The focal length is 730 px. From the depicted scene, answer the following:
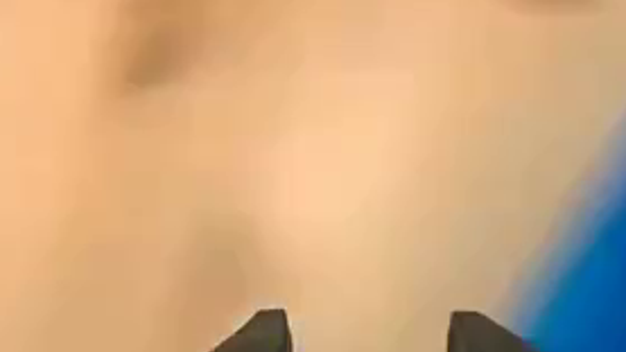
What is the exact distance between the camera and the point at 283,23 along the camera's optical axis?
20.8 centimetres

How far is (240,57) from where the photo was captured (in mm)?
204

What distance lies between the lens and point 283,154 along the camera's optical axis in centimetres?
19.7

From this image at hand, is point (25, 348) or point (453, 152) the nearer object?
point (25, 348)

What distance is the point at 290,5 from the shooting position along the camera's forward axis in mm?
210

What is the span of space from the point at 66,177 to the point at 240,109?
4.9cm

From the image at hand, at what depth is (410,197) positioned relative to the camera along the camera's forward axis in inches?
7.74

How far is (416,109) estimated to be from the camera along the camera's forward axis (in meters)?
0.204

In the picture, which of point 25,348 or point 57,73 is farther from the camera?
point 57,73

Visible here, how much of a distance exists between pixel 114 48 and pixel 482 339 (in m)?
0.144

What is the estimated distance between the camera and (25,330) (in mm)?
176

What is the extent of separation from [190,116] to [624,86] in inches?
4.88

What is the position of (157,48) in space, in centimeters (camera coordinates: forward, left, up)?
(20.2, 4.3, 3.5)

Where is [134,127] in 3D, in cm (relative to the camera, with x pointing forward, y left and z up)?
(19.5, 4.7, 1.3)

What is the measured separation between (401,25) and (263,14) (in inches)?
1.54

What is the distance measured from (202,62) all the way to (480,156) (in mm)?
80

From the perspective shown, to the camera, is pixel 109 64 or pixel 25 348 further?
pixel 109 64

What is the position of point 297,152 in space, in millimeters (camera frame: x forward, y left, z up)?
(197, 4, 6)

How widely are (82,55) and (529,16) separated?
12.7 centimetres

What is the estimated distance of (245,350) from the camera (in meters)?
0.087

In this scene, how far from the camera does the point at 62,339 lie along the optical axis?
176 mm
